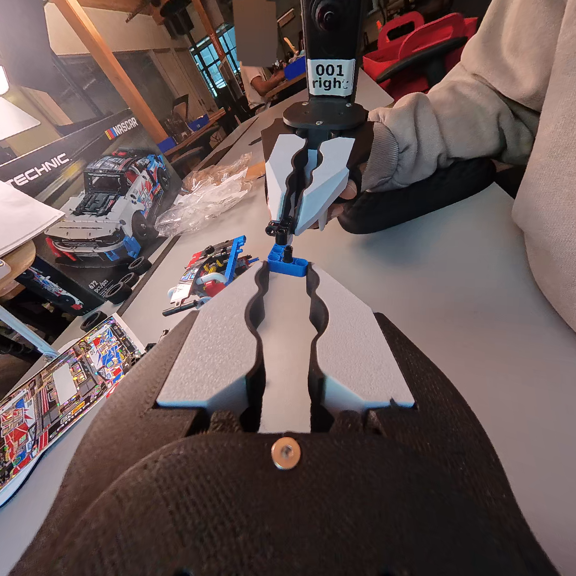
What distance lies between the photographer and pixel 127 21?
4.22m

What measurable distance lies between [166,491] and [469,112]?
0.39 metres

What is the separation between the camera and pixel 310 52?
19.3 centimetres

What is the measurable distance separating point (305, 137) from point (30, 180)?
0.51 metres

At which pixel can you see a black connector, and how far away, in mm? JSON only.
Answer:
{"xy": [279, 227], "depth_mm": 145}

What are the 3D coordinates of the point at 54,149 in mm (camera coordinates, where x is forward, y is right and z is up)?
(449, -434, 257)

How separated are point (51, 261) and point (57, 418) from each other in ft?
0.97

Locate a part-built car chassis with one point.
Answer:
(215, 269)

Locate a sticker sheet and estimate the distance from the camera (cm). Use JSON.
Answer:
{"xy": [53, 405], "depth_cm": 31.5}

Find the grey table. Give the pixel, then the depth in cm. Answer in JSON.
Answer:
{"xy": [436, 311], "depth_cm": 20.0}

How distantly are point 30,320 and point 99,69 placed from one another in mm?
4124

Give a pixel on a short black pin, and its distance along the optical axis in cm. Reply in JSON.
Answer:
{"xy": [288, 252], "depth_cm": 13.0}

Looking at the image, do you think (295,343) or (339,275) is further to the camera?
(339,275)

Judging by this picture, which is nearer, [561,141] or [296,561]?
[296,561]

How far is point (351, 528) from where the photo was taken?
41 mm

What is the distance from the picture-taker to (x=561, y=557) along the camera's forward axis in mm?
102

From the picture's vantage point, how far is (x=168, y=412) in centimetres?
6.1

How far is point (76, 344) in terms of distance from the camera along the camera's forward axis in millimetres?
394

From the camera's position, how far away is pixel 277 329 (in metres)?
0.26

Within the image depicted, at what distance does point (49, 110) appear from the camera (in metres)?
0.53

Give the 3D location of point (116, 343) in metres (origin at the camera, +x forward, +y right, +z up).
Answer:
(0.369, -0.261, -0.084)

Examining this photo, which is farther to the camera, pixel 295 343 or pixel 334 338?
pixel 295 343
